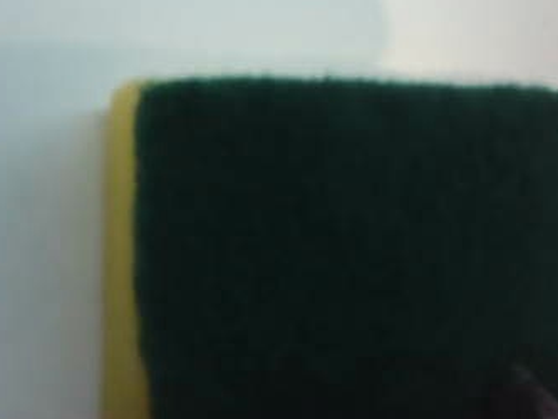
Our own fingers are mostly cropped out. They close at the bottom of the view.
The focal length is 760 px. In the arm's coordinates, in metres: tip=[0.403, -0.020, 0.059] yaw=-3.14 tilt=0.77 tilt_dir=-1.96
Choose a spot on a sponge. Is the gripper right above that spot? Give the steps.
Sponge: pixel (359, 272)
Spot straight below the gripper: (214, 409)
Error right in the image ≈ 0.016 m
Error up in the image ≈ 0.018 m
Image right, in the arm's axes = (cos(yaw), sin(yaw)) = (cos(-3.14), sin(-3.14)) = (-1.000, -0.002)
Image up, in the arm's axes = (-sin(yaw), cos(yaw)) = (0.002, -1.000)
Move = error right · image right + error up · image up = 0.016 · (-1.000, -0.002) + 0.018 · (0.002, -1.000) = (-0.016, -0.018) m
Goal = tip + move = (0.403, -0.020) + (-0.016, -0.018) = (0.387, -0.038) m
Distance to move = √((-0.016)² + (-0.018)²) = 0.024 m
Lined up (within 0.02 m)? 0.024 ≥ 0.02, so no
